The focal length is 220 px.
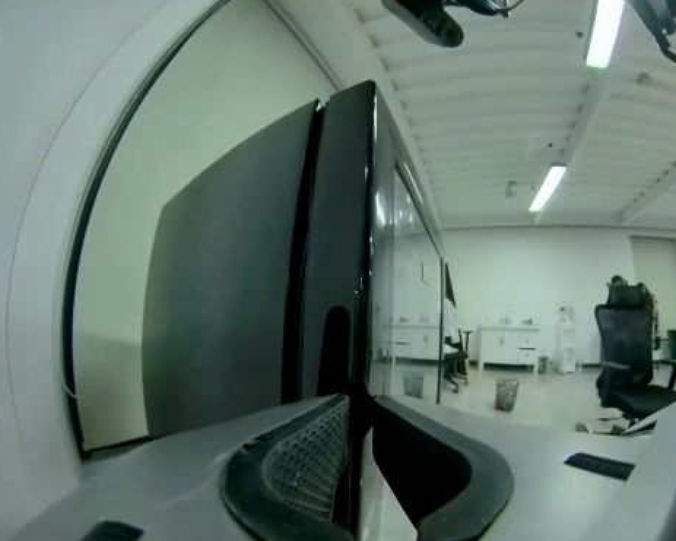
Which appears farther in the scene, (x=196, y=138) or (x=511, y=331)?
(x=511, y=331)

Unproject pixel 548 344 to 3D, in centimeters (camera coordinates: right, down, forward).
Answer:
(349.8, 117.9, 261.8)

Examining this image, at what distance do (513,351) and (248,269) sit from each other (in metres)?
4.125

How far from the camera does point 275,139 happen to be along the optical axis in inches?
6.00

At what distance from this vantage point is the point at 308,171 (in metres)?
0.135

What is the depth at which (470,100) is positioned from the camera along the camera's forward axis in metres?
1.603

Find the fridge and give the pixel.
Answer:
(237, 294)

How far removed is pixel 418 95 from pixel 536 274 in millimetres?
3468

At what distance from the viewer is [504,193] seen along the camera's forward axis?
288.6 cm

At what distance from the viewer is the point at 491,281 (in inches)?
133.77

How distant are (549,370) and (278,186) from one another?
4.550 meters

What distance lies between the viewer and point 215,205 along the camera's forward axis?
17.3 cm

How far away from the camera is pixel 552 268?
9.440 feet

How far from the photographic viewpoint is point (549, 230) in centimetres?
302.8

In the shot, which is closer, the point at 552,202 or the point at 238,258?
the point at 238,258

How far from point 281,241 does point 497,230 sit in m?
4.624

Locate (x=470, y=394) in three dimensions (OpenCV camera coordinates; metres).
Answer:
(1.517, 1.412, 2.035)

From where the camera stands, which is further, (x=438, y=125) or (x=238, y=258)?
(x=438, y=125)
